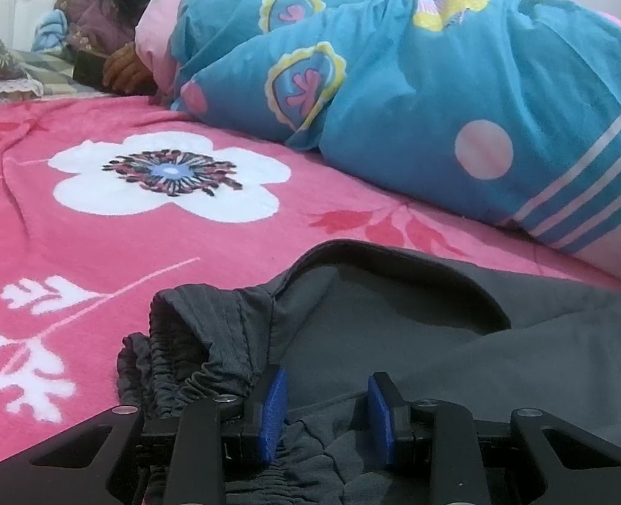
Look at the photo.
Does the camera see the surface at (133, 359) from a shorter distance than the surface at (352, 274)? Answer: Yes.
How far is it from the surface at (55, 246) over to the surface at (0, 471) (mm)? Answer: 198 mm.
Say which is more distant from the camera: the surface at (188, 458) or the surface at (55, 246). Answer: The surface at (55, 246).
Depth difference? the surface at (370, 338) vs. the surface at (0, 471). In mm, please. Answer: 119 mm.
Along the viewing direction, how far away is the surface at (452, 166) (mm)? Answer: 425 mm.
